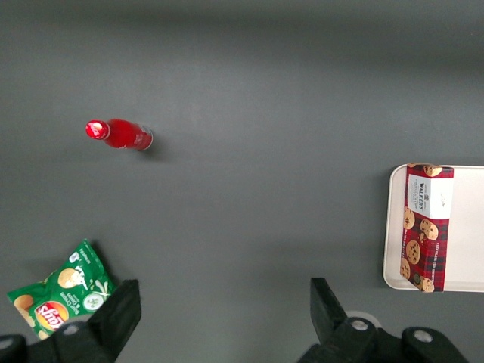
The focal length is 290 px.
Is the red cookie box @ (429, 188) less than 0.1 m wide from edge to edge? Answer in JSON.
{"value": true}

The tray @ (464, 270) is the goal: which vertical direction on screen gets the red cookie box @ (429, 188) there? Answer in JSON.
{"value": "down"}

Which way sideways should the red cookie box @ (429, 188) move so that it sits halfway across the photo horizontally? Answer in JSON.
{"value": "left"}

